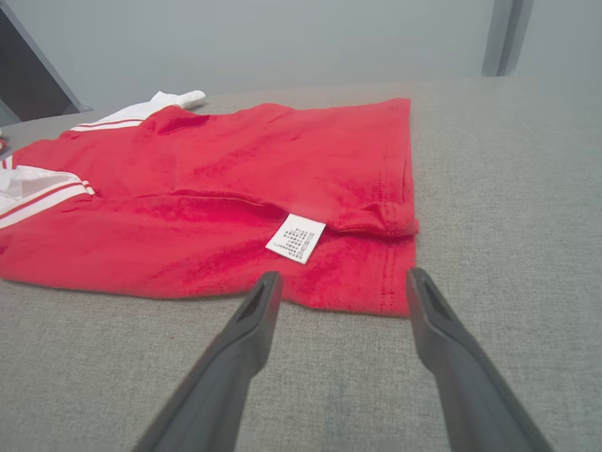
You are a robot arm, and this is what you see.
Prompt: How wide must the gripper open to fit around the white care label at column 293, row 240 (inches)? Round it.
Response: 1 in

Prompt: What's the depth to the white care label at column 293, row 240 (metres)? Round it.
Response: 0.19 m

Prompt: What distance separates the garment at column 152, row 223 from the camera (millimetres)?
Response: 225 mm

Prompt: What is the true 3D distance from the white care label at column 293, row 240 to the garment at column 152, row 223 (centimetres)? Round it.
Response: 12 cm

